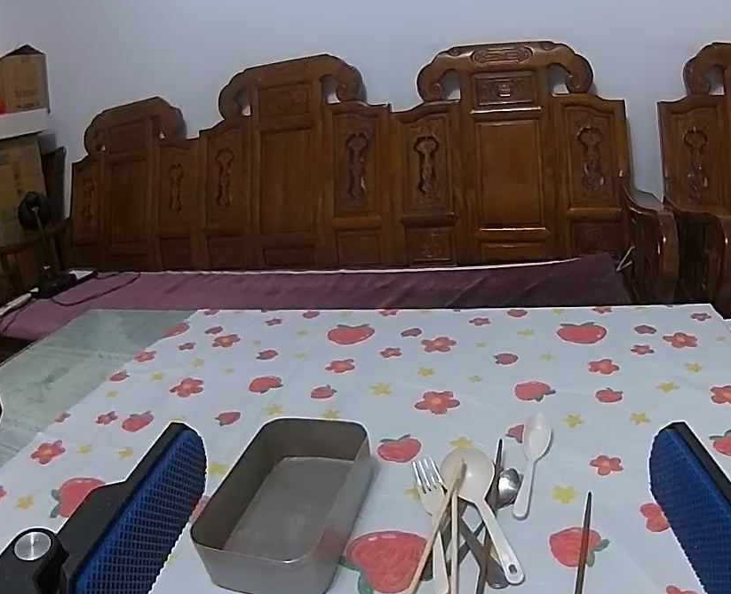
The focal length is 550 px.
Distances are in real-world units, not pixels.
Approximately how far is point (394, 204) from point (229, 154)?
0.62 meters

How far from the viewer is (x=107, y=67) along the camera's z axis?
1926 millimetres

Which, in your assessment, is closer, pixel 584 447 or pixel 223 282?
pixel 584 447

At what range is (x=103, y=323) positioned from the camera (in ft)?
3.74

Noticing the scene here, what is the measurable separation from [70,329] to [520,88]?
4.490 ft

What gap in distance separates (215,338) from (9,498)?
0.50 m

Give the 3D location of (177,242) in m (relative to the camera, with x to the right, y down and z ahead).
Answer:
(-0.691, -0.192, 1.913)

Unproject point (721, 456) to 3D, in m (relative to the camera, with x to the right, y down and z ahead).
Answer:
(0.378, 0.178, 0.482)

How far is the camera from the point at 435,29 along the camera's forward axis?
1525 millimetres

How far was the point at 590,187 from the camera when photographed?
144.8cm

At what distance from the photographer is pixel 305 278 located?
5.294ft

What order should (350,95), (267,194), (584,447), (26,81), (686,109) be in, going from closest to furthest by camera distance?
(584,447) → (686,109) → (350,95) → (267,194) → (26,81)

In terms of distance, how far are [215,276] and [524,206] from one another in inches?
39.28

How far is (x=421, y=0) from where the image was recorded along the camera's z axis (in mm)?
1505

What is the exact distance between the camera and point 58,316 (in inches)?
61.22

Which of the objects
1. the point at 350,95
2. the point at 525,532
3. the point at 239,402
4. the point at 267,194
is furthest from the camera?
the point at 267,194

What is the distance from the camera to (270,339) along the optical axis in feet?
3.12

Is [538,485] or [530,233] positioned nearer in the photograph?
[538,485]

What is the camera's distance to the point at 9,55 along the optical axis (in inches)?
72.32

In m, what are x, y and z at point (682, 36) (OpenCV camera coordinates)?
(0.923, -0.776, 1.290)

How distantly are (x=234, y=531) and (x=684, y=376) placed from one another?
0.60 m

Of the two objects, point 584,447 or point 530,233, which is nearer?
point 584,447

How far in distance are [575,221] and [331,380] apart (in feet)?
3.27
